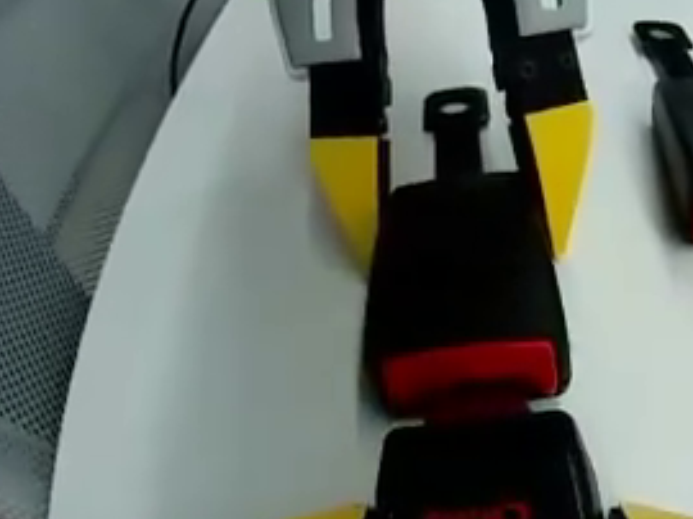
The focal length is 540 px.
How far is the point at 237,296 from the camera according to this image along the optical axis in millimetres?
196

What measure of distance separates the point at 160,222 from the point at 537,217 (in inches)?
6.58

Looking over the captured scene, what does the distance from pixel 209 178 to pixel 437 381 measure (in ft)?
0.547

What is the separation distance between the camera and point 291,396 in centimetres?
16.2

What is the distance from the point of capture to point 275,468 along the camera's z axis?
0.148m

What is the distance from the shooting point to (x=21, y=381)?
22.7 centimetres

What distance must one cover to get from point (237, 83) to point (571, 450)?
27.7 centimetres

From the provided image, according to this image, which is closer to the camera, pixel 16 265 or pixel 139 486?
pixel 139 486

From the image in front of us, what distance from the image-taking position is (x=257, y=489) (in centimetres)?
14.5

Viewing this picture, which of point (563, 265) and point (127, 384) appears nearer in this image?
point (563, 265)

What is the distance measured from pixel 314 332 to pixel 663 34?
22.3 centimetres

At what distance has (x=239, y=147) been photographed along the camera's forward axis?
10.26 inches

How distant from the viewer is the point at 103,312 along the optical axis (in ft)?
0.705

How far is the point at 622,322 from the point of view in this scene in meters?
0.143

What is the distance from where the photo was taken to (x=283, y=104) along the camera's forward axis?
0.277 m

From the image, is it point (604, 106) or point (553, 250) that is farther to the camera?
point (604, 106)

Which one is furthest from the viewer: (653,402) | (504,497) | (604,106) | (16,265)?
(16,265)

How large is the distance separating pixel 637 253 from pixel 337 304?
0.328 feet

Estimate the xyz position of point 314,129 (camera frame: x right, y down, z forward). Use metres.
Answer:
(-0.011, -0.039, 0.163)

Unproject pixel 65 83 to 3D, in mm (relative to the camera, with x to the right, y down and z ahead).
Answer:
(-211, -124, 344)

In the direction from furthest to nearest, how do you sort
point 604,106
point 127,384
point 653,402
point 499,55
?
point 604,106
point 127,384
point 499,55
point 653,402

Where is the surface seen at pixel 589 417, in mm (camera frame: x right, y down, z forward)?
(63, 42, 129)
